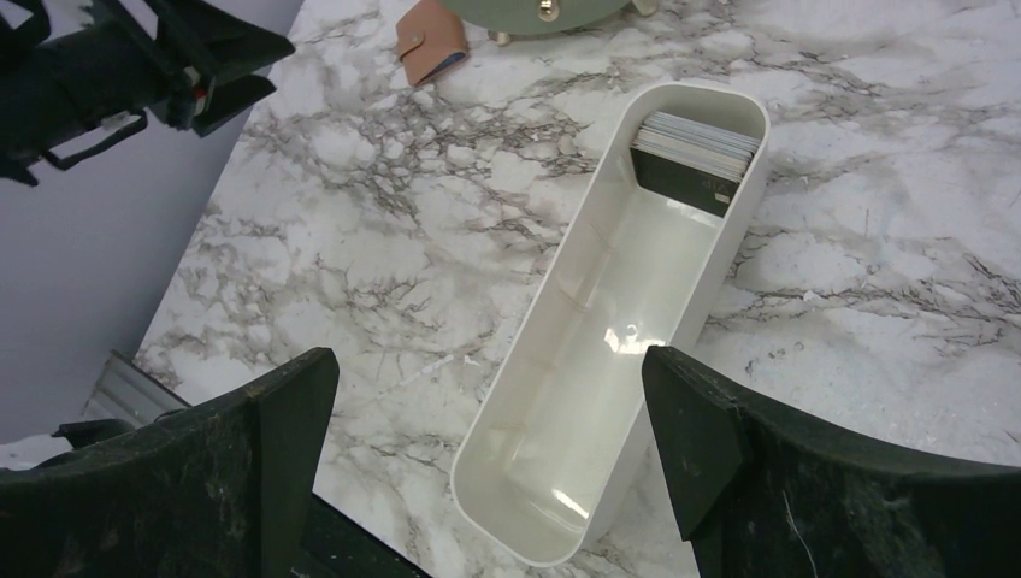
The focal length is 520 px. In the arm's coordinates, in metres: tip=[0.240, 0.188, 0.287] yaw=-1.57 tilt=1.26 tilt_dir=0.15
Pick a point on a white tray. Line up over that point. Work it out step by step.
White tray: at (550, 452)
Where the gripper would land: (638, 422)
Gap right in the image ≈ -0.089 m
Gap up in the image ≈ -0.011 m
Image right, in the arm's axes = (cos(yaw), sin(yaw)) = (cos(-1.57), sin(-1.57)) = (0.001, -1.000)
Image up, in the arm's axes = (-sin(yaw), cos(yaw)) = (1.000, 0.001)
Move = gap right × image right + gap up × image up = -0.089 × (0.001, -1.000) + (-0.011) × (1.000, 0.001) = (-0.011, 0.089) m
New position = tip + move = (0.240, 0.188) + (-0.011, 0.089) = (0.229, 0.277) m
Length of the move = √((-0.011)² + 0.089²) = 0.090 m
Lined up before the move (within 0.02 m)? 0.090 ≥ 0.02, so no
